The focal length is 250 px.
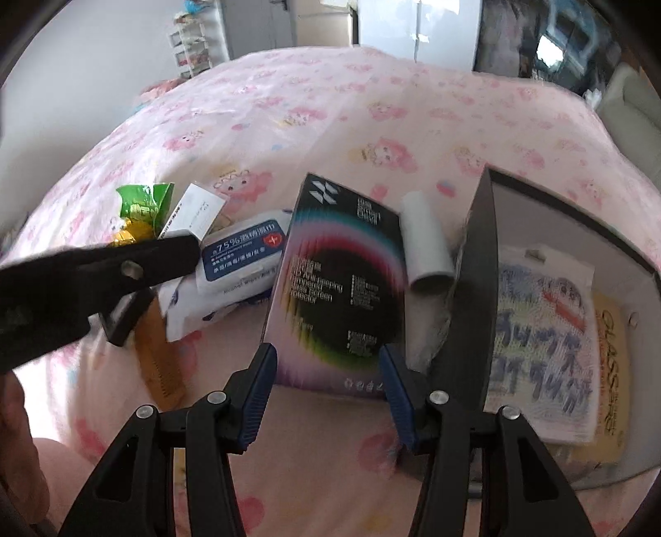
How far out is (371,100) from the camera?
42.4 centimetres

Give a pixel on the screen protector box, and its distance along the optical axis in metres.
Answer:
[339, 289], 0.178 metres

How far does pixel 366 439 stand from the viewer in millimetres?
156

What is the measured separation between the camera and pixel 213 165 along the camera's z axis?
0.320 metres

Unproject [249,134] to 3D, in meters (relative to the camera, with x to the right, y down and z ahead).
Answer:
(-0.132, -0.252, 0.367)

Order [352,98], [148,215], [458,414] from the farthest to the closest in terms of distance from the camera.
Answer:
[352,98], [148,215], [458,414]

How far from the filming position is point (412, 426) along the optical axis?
0.223 ft

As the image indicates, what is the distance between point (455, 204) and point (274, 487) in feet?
1.114

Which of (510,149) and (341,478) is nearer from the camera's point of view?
(341,478)

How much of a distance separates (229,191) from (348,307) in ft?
0.739

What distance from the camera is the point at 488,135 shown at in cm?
38.4

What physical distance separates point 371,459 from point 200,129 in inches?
22.55

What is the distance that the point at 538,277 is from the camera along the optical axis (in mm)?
183

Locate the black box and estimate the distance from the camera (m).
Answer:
(479, 289), 0.133 m

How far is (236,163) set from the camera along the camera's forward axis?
1.058 feet

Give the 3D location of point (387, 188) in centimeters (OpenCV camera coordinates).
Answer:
(7.1, -11.2, 28.3)

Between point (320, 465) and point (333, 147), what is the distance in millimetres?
375

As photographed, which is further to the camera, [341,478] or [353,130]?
[353,130]

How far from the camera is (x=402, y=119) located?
0.383 metres
